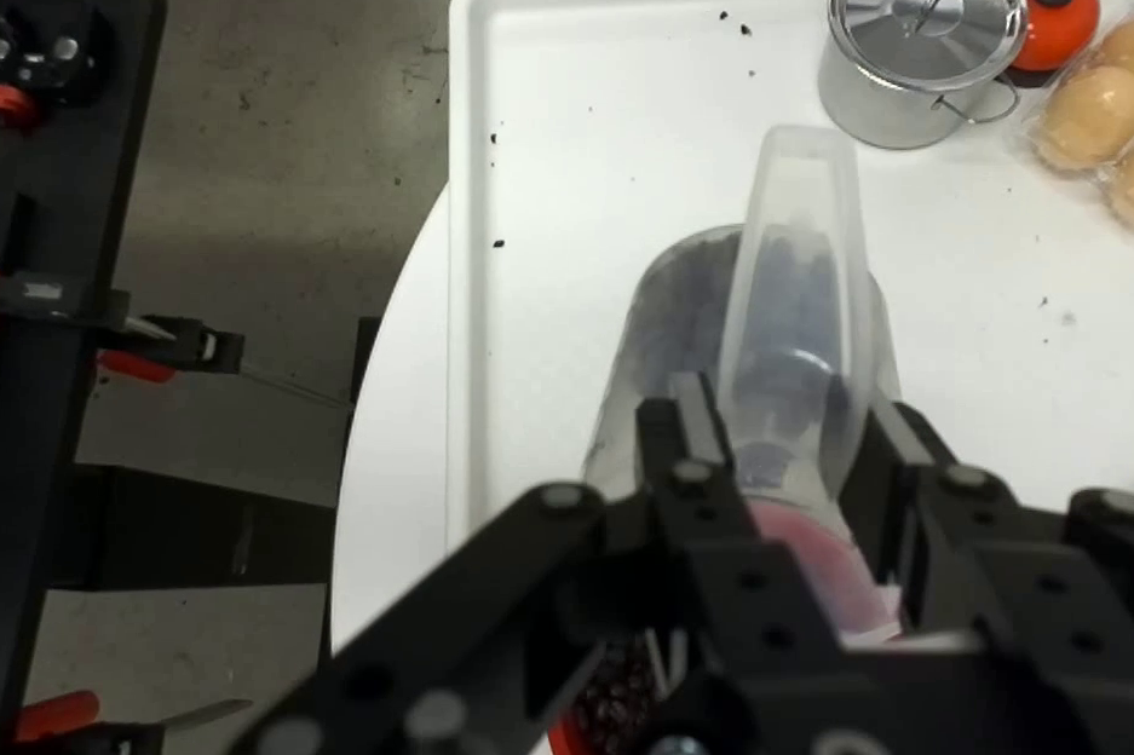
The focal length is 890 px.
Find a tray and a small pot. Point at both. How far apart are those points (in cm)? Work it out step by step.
Tray: pixel (1104, 349), depth ≈ 47.4 cm
Small pot: pixel (926, 4), depth ≈ 45.4 cm
Gap in the image plane ≈ 20.4 cm
Depth gap = 47.4 - 45.4 = 2.0 cm
Distance = √(gap in the image plane² + depth gap²) = √(20.4² + 2.0²) = 20.5 cm
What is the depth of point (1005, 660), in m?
0.09
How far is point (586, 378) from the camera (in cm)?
49.0
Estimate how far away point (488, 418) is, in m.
0.48
